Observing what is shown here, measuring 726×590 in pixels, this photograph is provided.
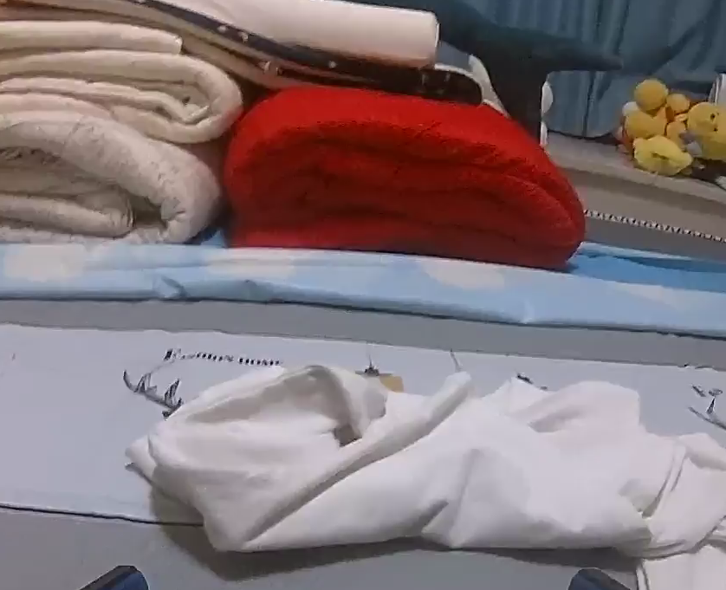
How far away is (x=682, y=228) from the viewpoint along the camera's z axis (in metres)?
1.584

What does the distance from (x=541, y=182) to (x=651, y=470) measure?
620 mm

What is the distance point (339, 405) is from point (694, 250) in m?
1.236

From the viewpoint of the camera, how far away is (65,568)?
1.218 feet

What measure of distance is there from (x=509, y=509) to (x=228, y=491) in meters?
0.198

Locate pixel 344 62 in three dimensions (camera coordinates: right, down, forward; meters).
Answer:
(-0.030, -0.389, 1.031)

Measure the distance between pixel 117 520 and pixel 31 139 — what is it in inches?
28.23

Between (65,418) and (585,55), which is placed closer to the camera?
(65,418)

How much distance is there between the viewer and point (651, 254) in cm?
126.6

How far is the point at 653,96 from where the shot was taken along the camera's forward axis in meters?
1.661

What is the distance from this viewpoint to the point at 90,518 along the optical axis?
0.422m

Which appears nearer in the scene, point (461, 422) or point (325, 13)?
point (461, 422)

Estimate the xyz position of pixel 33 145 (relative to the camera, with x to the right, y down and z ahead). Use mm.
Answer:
(-509, -256, 908)

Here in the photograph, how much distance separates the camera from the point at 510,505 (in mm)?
435

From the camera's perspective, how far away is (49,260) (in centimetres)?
87.1

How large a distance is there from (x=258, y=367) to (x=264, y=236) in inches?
15.37

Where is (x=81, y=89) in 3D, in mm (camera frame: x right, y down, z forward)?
(-442, -347, 937)

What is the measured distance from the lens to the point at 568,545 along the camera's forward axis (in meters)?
0.422

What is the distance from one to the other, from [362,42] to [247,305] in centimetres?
49.9

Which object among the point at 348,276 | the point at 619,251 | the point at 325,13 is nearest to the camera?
the point at 348,276

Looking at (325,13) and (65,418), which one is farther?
(325,13)

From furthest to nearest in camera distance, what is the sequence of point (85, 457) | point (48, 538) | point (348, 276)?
point (348, 276) > point (85, 457) > point (48, 538)

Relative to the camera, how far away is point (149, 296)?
812mm
